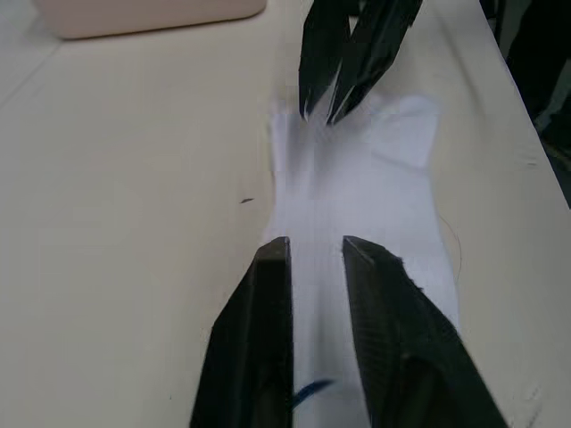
(1) Point (310, 13) and point (362, 170): which of them is farther from the lens?
Solution: Point (362, 170).
(2) From the camera, how far is point (288, 170)?
Solution: 7.8 inches.
(3) camera to point (226, 171) distance pls
Solution: 8.1 inches.
(4) Where along the depth axis is point (446, 192), counting from the camera?
Solution: 7.0 inches.
(5) How far does point (442, 115) lie from the point of view of this shot?
Solution: 8.4 inches.
(6) I want to know how far point (310, 156) is from the camera.
Solution: 8.0 inches.
